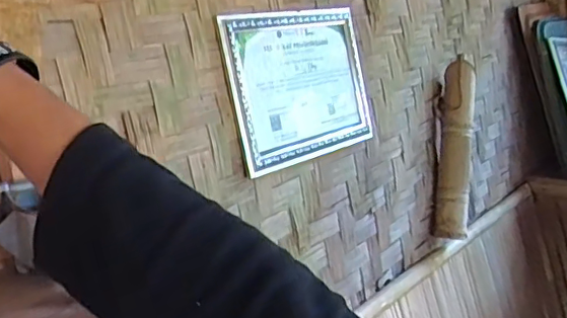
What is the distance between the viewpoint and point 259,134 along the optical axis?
92.9 cm

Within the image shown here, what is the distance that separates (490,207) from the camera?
166.2 centimetres

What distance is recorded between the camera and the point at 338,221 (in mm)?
1093

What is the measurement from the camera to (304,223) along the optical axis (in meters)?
1.030

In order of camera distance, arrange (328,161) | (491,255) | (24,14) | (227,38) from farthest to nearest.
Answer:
(491,255), (328,161), (227,38), (24,14)

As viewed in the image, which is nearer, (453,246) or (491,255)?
(453,246)

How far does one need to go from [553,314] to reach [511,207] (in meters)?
0.352

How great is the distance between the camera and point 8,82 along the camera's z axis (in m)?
0.290

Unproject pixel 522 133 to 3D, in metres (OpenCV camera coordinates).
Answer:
(0.720, -0.078, 1.713)

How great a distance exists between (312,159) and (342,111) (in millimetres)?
123

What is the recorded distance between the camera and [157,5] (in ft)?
2.677

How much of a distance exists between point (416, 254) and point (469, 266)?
0.756 ft

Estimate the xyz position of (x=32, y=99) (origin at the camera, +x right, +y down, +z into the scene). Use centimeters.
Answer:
(-12.6, -3.0, 29.3)

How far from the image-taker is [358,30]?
1.168m

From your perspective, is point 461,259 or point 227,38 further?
point 461,259

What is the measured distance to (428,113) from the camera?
4.453 feet

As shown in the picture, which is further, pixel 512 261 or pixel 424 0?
pixel 512 261

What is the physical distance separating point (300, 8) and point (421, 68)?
0.430 metres

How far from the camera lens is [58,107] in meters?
0.298

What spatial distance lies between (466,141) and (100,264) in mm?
1199

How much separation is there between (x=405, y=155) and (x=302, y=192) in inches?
14.06

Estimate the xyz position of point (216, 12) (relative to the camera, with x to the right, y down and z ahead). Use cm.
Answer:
(-10.4, -22.7, 89.6)

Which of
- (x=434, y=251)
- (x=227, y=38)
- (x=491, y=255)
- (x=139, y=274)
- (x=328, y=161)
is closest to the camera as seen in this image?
(x=139, y=274)
